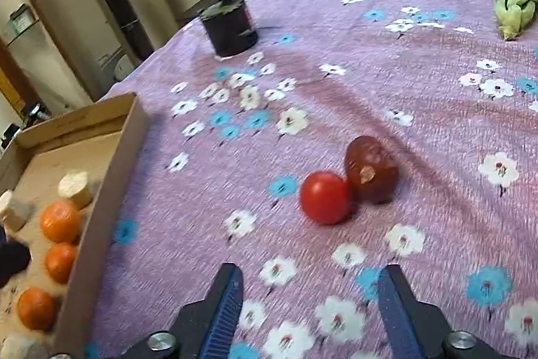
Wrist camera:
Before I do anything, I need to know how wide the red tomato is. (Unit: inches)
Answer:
1.1 inches
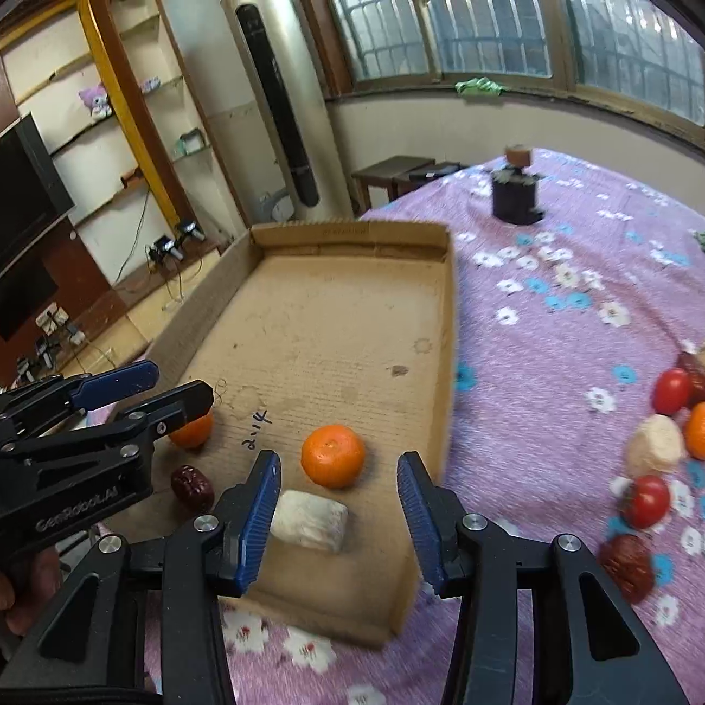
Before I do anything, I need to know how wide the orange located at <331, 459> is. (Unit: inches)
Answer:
1.3 inches
